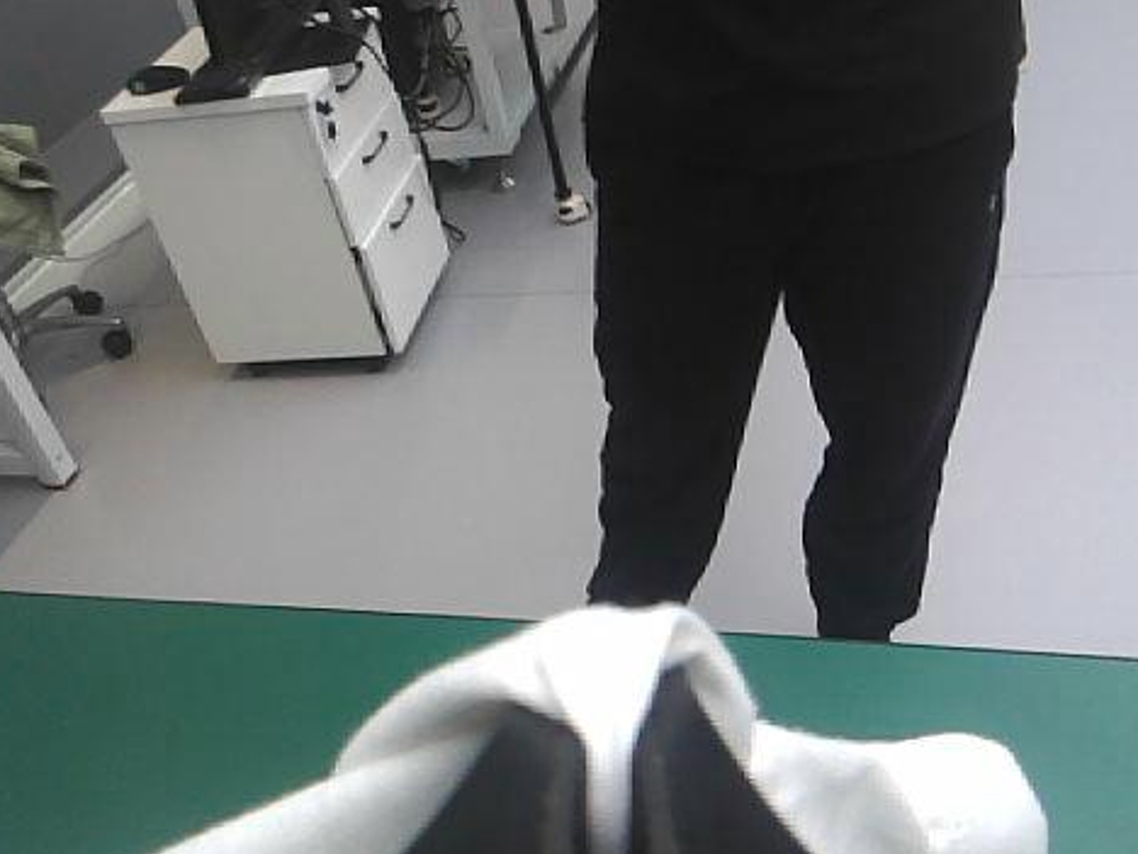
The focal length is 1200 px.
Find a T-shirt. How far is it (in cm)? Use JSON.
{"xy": [779, 30], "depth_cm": 87.4}
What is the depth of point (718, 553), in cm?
180.3
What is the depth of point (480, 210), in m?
2.948
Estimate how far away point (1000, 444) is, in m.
1.889
